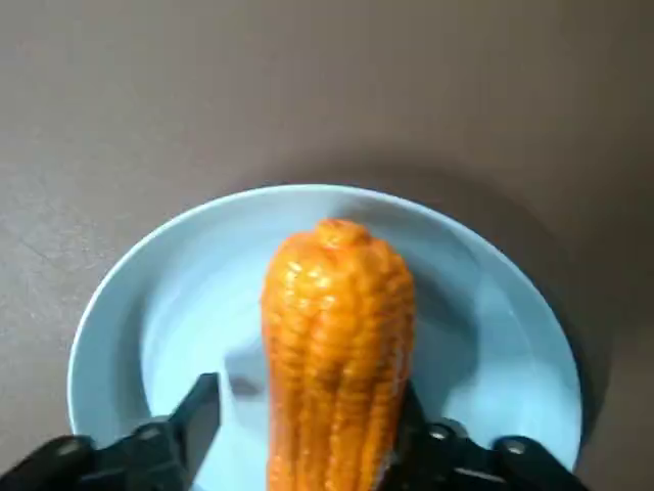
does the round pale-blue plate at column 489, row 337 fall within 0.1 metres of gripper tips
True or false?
True
